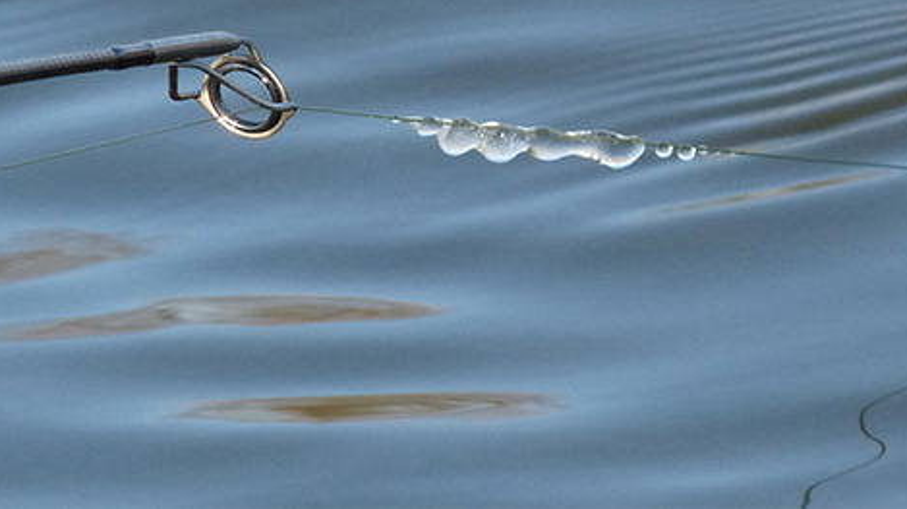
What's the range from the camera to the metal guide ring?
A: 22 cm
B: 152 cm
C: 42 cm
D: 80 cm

A

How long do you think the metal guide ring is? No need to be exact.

1 cm

